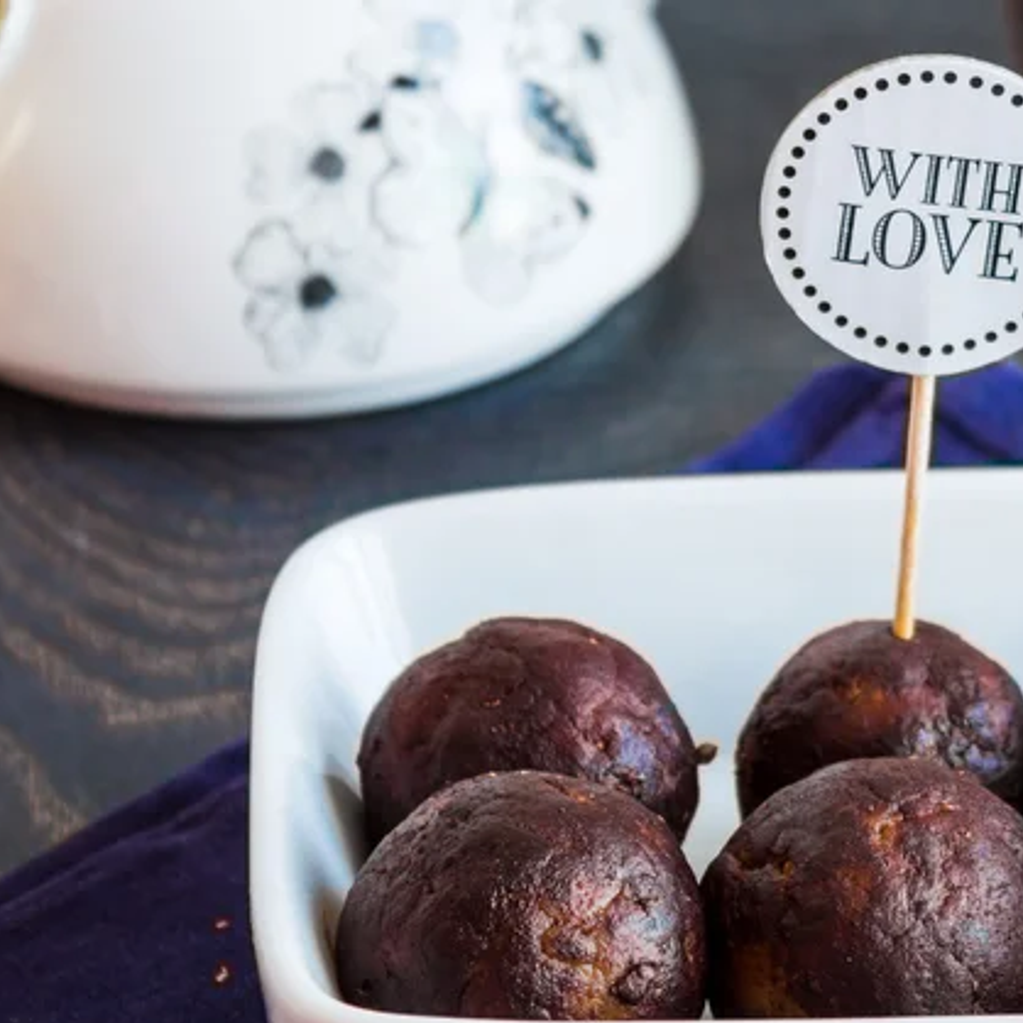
how long is the thing, the chocolate truffle ball at 527,906
1.3 inches
depth of the chocolate truffle ball at 527,906
11.6 inches
